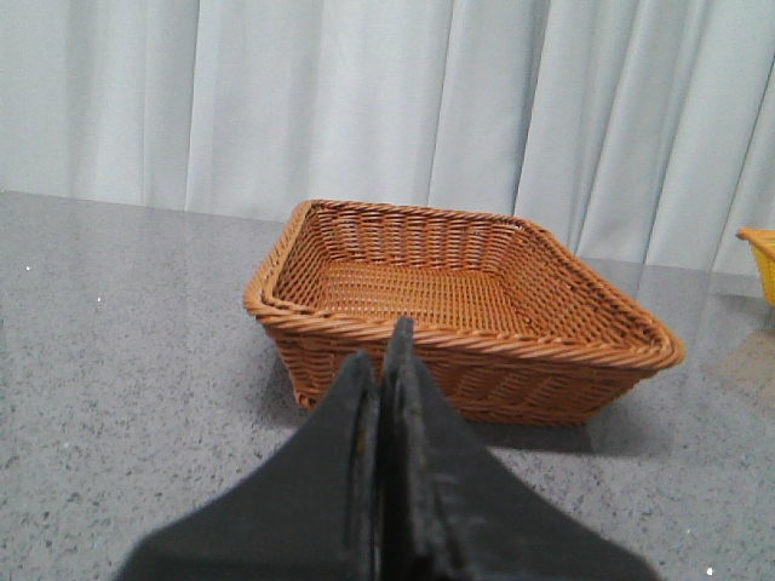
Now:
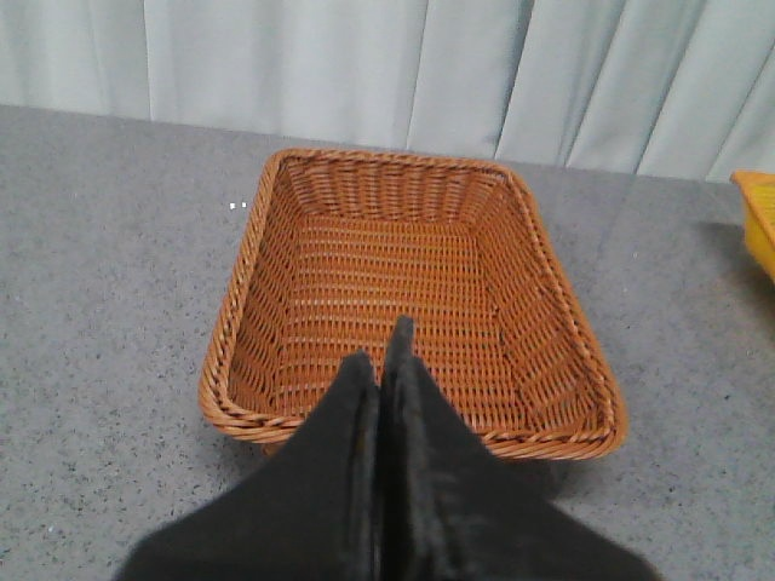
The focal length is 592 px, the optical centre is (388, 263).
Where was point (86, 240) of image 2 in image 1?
[119, 269]
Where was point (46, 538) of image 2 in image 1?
[55, 451]
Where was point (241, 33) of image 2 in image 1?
[276, 130]
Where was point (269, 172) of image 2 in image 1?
[301, 210]
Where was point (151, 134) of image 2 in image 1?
[184, 219]
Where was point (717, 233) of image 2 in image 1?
[735, 302]
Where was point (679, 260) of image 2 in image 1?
[703, 313]
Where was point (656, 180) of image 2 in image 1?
[665, 268]
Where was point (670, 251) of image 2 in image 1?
[692, 307]
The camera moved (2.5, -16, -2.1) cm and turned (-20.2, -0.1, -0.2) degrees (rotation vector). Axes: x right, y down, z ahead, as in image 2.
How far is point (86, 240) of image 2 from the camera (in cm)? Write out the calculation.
In image 1: (119, 269)
Lens distortion: small
Without the rotation = (119, 269) rotated by (20.2, 0.1, 0.2) degrees = (104, 51)
Parallax in y = 51 − 240 = -189 px
Pixels from centre = 51 − 263 = -212 px
Depth = (focal length × move down − pixels from centre × move ahead) ÷ parallax = (592 × (-16) − (-212) × (-2.1)) ÷ (-189) = (-9472 − 445.2) ÷ (-189) = -9917.2 ÷ (-189) = 52.5 cm
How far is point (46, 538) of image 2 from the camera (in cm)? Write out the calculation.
In image 1: (55, 451)
Lens distortion: small
Without the rotation = (55, 451) rotated by (20.2, 0.1, 0.2) degrees = (71, 235)
Parallax in y = 235 − 538 = -303 px
Pixels from centre = 235 − 263 = -28 px
Depth = (focal length × move down − pixels from centre × move ahead) ÷ parallax = (592 × (-16) − (-28) × (-2.1)) ÷ (-303) = (-9472 − 58.8) ÷ (-303) = -9530.8 ÷ (-303) = 31.5 cm
